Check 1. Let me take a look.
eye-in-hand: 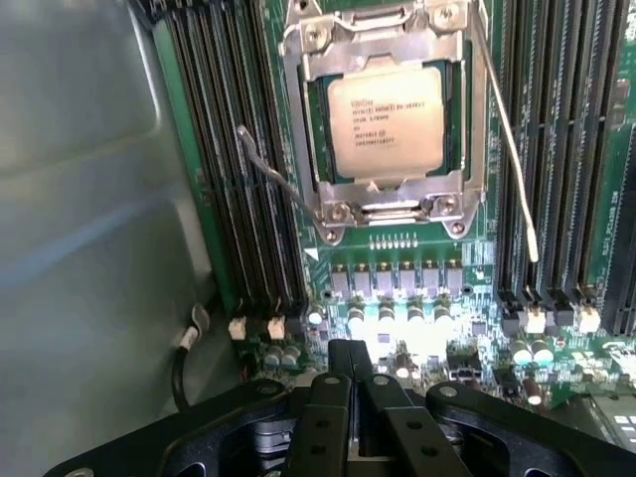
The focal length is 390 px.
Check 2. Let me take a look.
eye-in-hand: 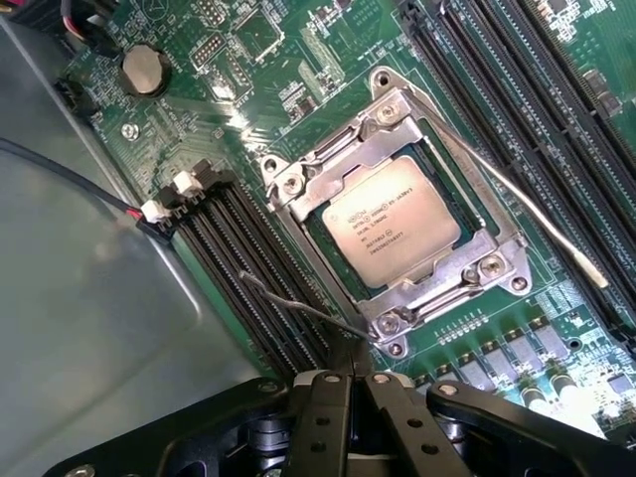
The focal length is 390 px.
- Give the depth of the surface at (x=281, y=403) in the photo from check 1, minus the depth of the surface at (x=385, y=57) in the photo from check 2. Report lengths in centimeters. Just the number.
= -4.8
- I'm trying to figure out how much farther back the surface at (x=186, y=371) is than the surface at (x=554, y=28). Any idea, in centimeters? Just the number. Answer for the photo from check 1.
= 4.3
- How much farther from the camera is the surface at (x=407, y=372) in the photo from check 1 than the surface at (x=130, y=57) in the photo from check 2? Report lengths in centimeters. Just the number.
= 3.3
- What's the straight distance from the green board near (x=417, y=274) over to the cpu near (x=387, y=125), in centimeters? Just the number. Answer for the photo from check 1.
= 6.9
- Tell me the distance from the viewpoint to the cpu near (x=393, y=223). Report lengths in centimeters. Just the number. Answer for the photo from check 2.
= 15.1
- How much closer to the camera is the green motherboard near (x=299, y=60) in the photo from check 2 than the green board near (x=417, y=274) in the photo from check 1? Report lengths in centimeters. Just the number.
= 2.6
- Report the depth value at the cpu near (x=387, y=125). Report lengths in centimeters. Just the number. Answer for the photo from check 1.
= 15.1
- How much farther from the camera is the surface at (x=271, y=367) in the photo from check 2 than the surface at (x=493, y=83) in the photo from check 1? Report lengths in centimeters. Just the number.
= 4.0
